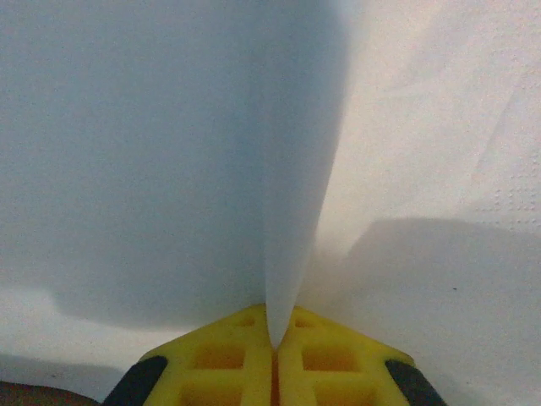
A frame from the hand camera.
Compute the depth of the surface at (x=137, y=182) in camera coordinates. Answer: 8.2 cm
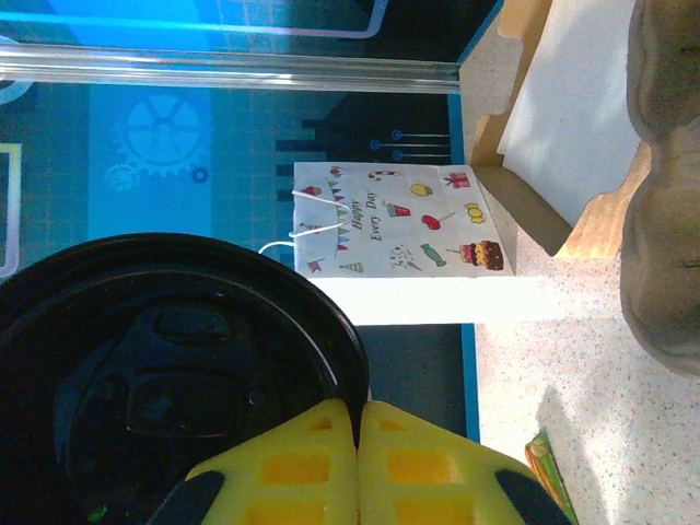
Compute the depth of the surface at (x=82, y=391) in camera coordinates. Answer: 9.5 cm
